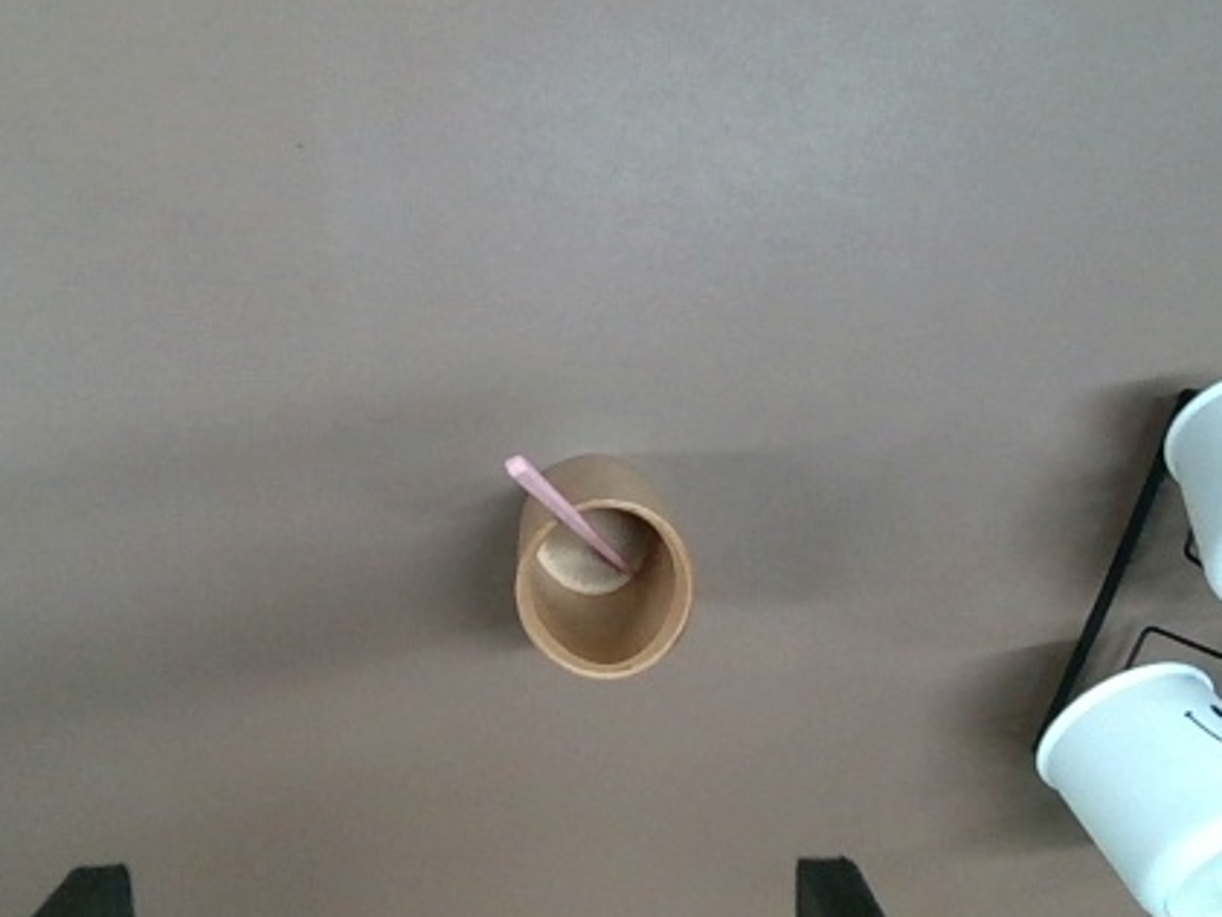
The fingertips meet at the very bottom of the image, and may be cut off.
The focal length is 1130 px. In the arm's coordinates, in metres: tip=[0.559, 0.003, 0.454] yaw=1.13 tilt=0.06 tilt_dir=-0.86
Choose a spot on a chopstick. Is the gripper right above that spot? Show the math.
Chopstick: at (567, 515)
Going straight down, the gripper lands at: (536, 432)
Offset right in the image ≈ 0.017 m
Offset up in the image ≈ -0.021 m
Image right, in the arm's axes = (cos(yaw), sin(yaw)) = (cos(1.13), sin(1.13)) = (0.427, 0.904)
Image up, in the arm's axes = (-sin(yaw), cos(yaw)) = (-0.904, 0.427)
Move = offset right * image right + offset up * image up = 0.017 * (0.427, 0.904) + (-0.021) * (-0.904, 0.427) = (0.026, 0.006) m
Target = tip + move = (0.559, 0.003) + (0.026, 0.006) = (0.585, 0.009) m
Length of the move = sqrt(0.026^2 + 0.006^2) = 0.027 m
Lined up (within 0.02 m)? 0.027 >= 0.02, so no
